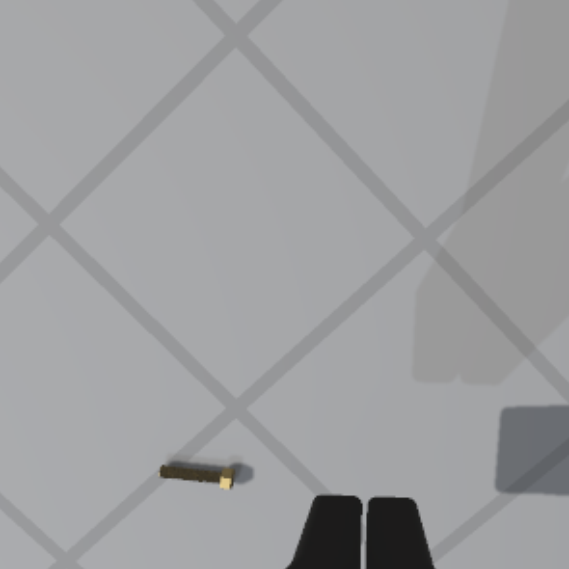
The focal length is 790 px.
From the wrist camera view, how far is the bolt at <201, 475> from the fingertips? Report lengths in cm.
5.2 centimeters
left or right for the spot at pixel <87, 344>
left
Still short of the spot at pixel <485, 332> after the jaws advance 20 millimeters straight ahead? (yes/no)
yes
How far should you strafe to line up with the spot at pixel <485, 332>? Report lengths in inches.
right by 1.1 inches
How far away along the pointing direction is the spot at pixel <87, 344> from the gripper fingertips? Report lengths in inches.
1.5 inches
